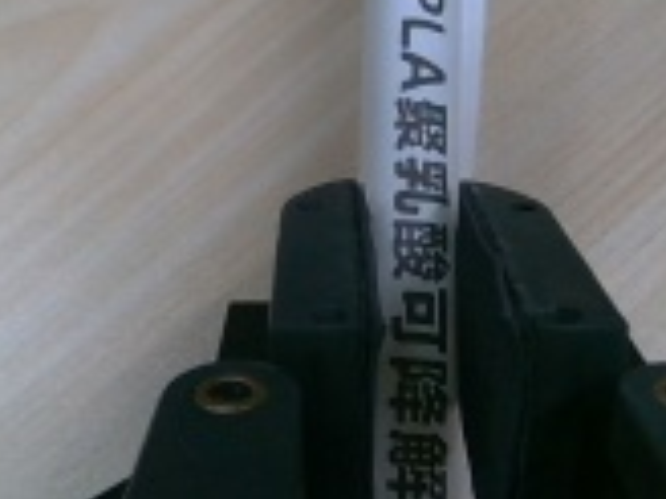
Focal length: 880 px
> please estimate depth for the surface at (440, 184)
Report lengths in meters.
~0.108 meters.
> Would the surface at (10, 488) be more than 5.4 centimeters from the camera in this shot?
Yes.
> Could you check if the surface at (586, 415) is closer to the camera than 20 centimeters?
Yes.
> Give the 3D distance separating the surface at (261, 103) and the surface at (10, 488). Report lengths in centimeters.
~7.5 centimeters.
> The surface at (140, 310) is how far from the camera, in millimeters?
~142 millimeters.
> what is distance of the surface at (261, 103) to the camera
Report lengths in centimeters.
~15.7 centimeters.
